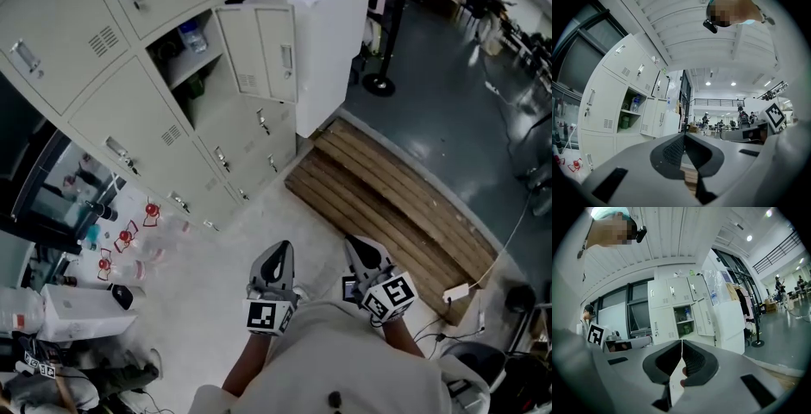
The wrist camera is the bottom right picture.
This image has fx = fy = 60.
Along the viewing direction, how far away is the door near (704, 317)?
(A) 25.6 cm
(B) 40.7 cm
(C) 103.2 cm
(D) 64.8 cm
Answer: (D)
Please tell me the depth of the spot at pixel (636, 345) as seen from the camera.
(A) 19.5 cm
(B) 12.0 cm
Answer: (B)
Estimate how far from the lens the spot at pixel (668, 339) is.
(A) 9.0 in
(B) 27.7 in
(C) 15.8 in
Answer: (B)
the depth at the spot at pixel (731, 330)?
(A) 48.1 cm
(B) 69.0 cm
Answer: (B)
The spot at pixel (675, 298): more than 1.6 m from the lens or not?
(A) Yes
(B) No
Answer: (B)
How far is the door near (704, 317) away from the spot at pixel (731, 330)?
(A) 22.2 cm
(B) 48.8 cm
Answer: (B)
